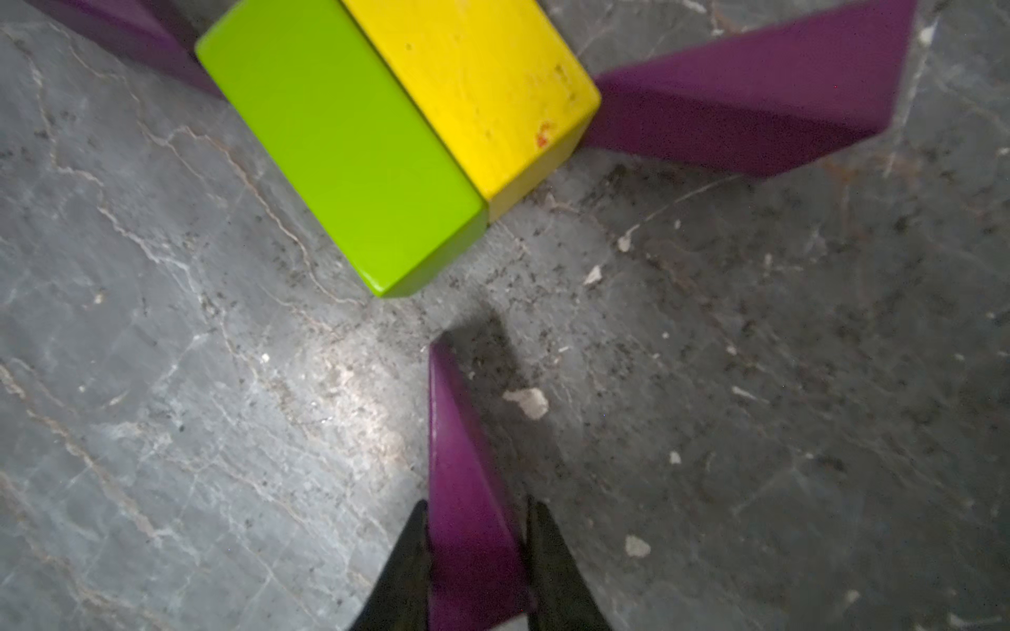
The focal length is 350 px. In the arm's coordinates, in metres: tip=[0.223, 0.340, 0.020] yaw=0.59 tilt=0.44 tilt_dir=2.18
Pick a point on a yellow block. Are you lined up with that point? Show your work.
Yellow block: pixel (485, 67)
Spot straight below the gripper: (489, 517)
Offset right in the image ≈ -0.002 m
Offset up in the image ≈ 0.096 m
Image right, in the arm's axes = (cos(yaw), sin(yaw)) = (cos(0.59), sin(0.59)) = (0.831, 0.556)
Image up, in the arm's axes = (-sin(yaw), cos(yaw)) = (-0.556, 0.831)
Move = offset right × image right + offset up × image up = -0.002 × (0.831, 0.556) + 0.096 × (-0.556, 0.831) = (-0.055, 0.079) m
Target = tip + move = (0.223, 0.340) + (-0.055, 0.079) = (0.168, 0.419) m
Distance to move = √((-0.055)² + 0.079²) = 0.096 m
Lined up (within 0.02 m)? 0.096 ≥ 0.02, so no
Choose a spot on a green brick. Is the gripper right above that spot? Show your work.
Green brick: pixel (289, 58)
Spot straight below the gripper: (489, 517)
Offset right in the image ≈ -0.040 m
Offset up in the image ≈ 0.098 m
Image right, in the arm's axes = (cos(yaw), sin(yaw)) = (cos(0.59), sin(0.59)) = (0.831, 0.556)
Image up, in the arm's axes = (-sin(yaw), cos(yaw)) = (-0.556, 0.831)
Move = offset right × image right + offset up × image up = -0.040 × (0.831, 0.556) + 0.098 × (-0.556, 0.831) = (-0.088, 0.059) m
Target = tip + move = (0.223, 0.340) + (-0.088, 0.059) = (0.135, 0.399) m
Distance to move = √((-0.088)² + 0.059²) = 0.106 m
Lined up (within 0.02 m)? 0.106 ≥ 0.02, so no
